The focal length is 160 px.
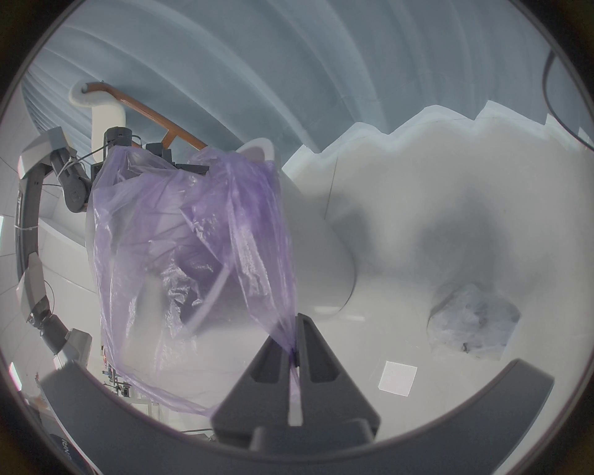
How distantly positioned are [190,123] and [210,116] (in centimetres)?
7.5

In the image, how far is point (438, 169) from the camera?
22.1cm

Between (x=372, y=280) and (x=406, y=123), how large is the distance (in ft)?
1.234

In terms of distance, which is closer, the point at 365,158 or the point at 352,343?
the point at 352,343

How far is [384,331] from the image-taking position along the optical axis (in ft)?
0.640

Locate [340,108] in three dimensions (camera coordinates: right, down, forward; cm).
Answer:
(11.3, -33.3, 33.5)

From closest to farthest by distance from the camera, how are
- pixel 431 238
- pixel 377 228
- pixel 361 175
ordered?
pixel 431 238
pixel 377 228
pixel 361 175

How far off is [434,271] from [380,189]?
0.184 meters

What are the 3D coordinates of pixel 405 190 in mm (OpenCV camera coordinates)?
(204, -88, 256)

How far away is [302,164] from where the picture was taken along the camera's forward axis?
505 mm

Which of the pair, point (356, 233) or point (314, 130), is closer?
point (356, 233)

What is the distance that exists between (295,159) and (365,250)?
0.414 metres

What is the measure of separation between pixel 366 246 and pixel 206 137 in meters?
0.619

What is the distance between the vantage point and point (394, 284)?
0.216 m

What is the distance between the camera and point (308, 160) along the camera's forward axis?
0.493m

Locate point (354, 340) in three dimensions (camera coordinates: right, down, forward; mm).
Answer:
(90, 160, 217)

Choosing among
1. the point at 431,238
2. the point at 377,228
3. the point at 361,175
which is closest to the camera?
the point at 431,238

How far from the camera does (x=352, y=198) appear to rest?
1.085 feet

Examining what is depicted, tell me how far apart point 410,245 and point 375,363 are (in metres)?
0.187

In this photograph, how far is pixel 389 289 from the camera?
8.57 inches

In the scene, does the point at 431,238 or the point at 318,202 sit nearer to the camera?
the point at 431,238

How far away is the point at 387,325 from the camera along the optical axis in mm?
196

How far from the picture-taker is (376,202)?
29.0 cm
